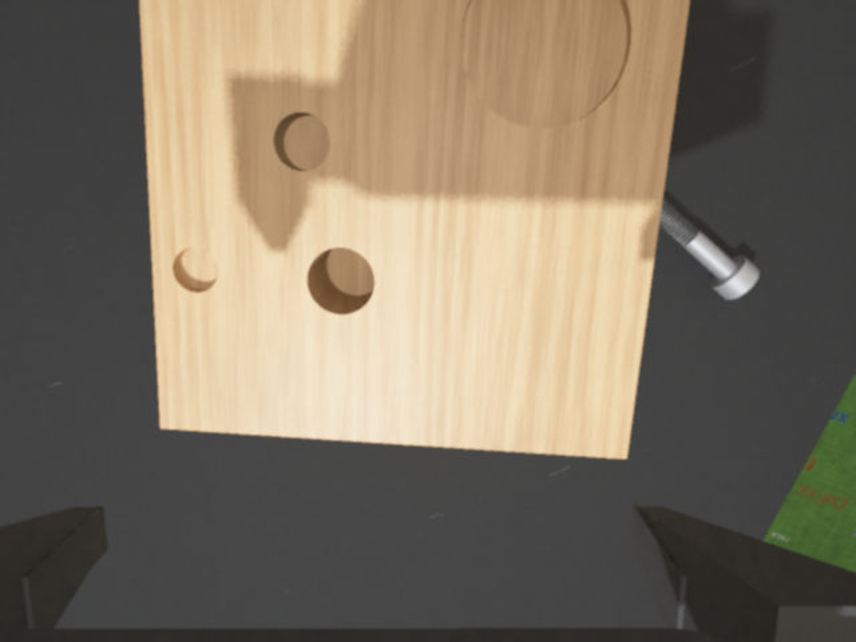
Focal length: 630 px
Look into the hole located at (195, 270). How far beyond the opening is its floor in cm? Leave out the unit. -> 0.6
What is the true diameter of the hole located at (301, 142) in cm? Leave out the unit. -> 1.6
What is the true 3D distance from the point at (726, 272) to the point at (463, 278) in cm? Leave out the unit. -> 10.6
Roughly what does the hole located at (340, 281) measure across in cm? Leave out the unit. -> 2.0
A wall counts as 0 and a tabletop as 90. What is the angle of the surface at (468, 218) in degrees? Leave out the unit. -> 90
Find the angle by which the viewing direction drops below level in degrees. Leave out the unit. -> 77
